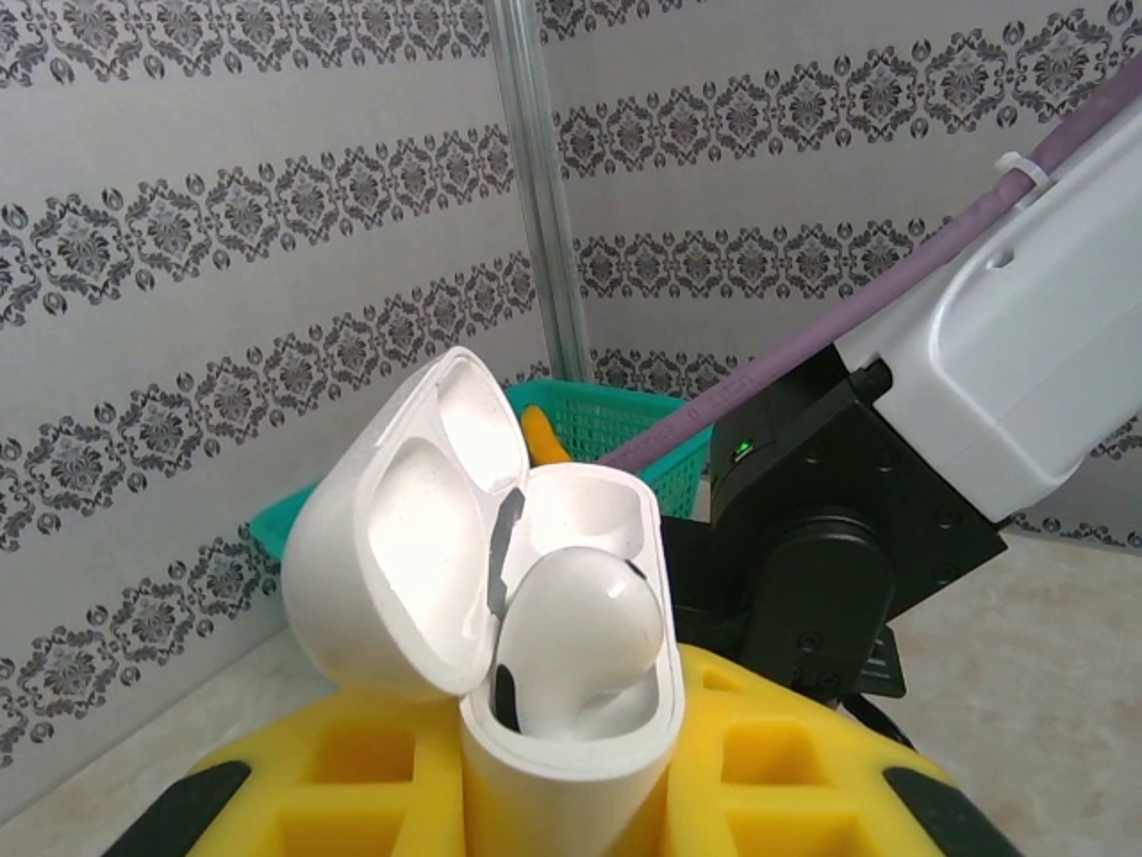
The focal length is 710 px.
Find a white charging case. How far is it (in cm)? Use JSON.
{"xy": [411, 552], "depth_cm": 6.9}
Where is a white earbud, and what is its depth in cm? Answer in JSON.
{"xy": [580, 634], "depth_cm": 7.0}
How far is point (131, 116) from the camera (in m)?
0.480
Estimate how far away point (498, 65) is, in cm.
73.2
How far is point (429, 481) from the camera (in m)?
0.077
